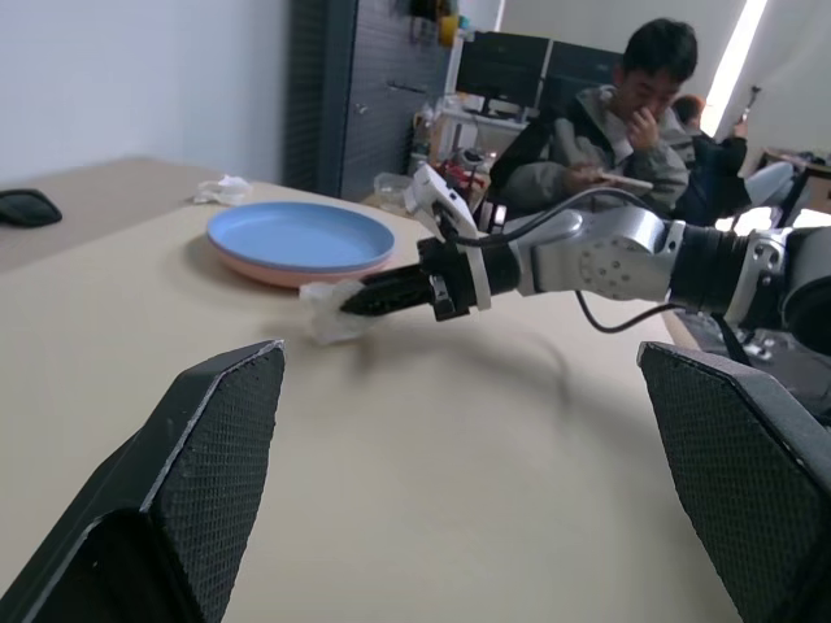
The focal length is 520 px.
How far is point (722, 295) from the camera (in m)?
0.341
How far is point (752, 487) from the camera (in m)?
0.068
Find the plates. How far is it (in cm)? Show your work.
Position in the image: (301, 239)
Edges: (212, 244), (394, 244)
Span in pixels = 394 - 212 = 182 px
Actual span ≈ 18.6 cm
Distance = focal length · actual span / span in pixels = 520 · 18.6 / 182 = 53.1 cm
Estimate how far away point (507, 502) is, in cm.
28.9
